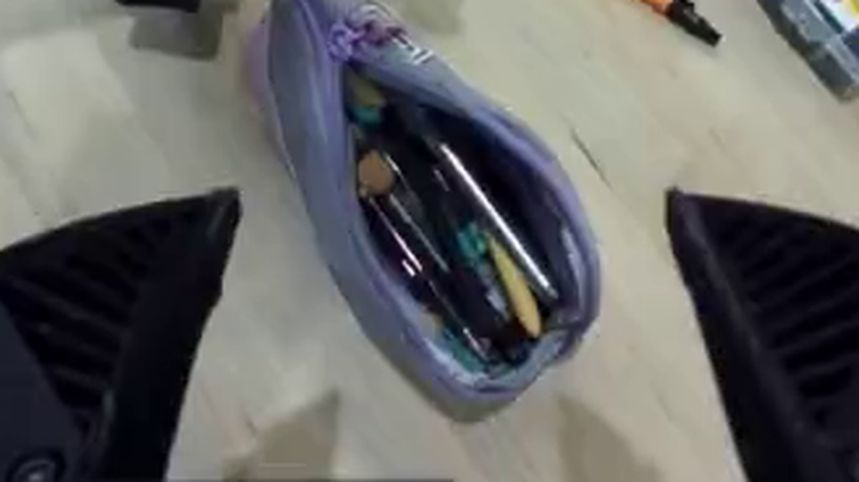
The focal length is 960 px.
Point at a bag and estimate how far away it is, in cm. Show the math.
Location: (323, 30)
Opposite edges: (273, 6), (552, 363)
Size in the image = sqrt((552 - 273)^2 + (363 - 6)^2) = 453 px
Real size: about 20.5 cm
Distance from the camera = focal length * real size / size in the image = 960 * 20.5 / 453 = 43.4 cm
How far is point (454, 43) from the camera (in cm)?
51.1
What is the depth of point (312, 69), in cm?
40.5
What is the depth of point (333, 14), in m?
0.408
